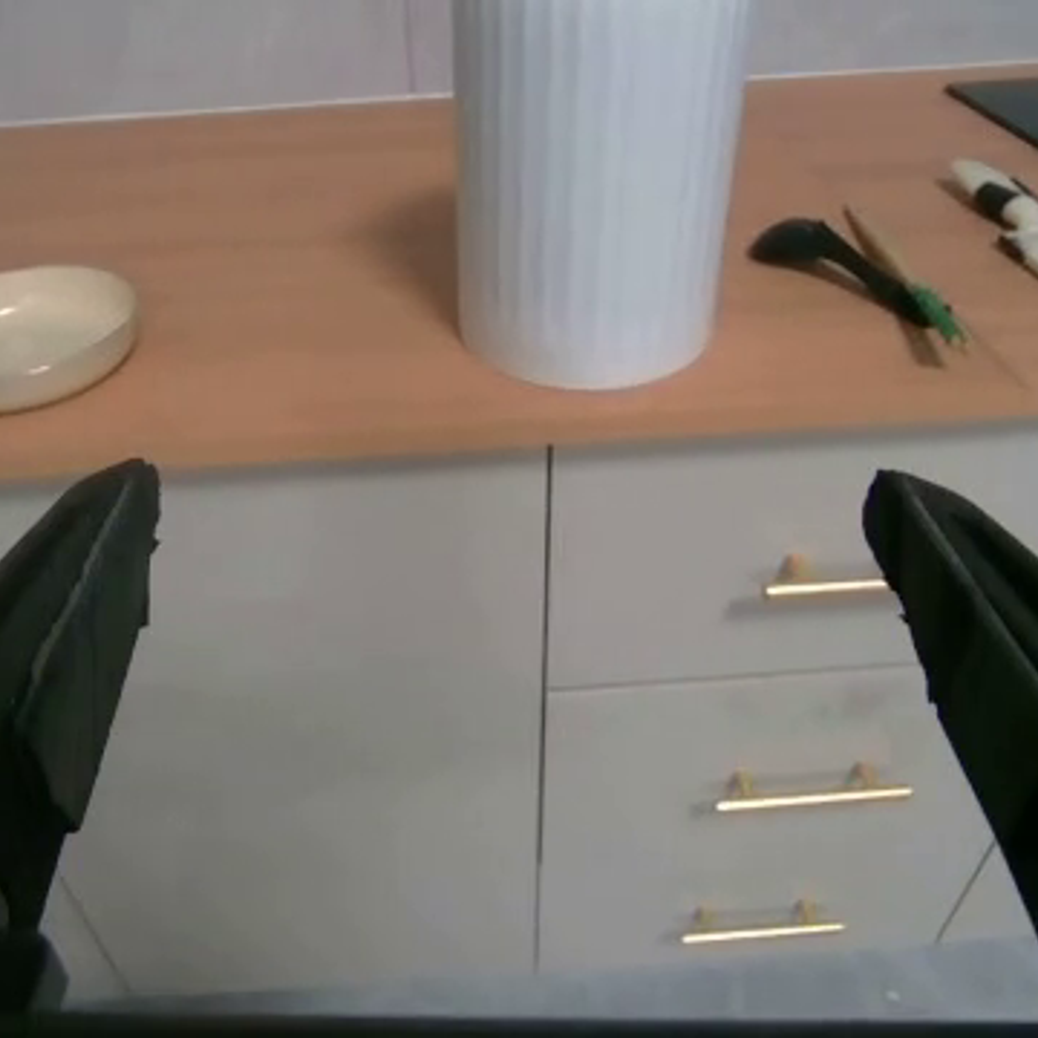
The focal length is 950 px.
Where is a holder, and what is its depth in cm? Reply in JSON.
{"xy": [598, 180], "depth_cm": 41.2}
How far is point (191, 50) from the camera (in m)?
0.888
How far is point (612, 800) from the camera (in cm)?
72.4
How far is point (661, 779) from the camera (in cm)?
71.1
